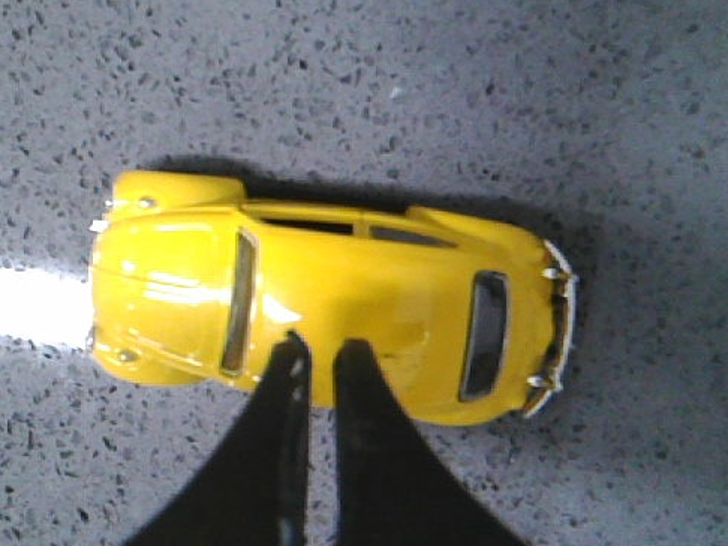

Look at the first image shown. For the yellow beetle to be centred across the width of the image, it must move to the right.
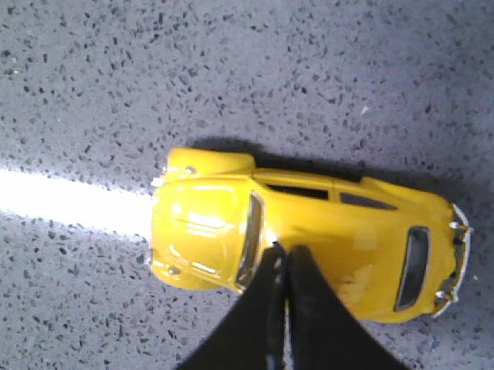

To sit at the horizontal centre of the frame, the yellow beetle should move left.
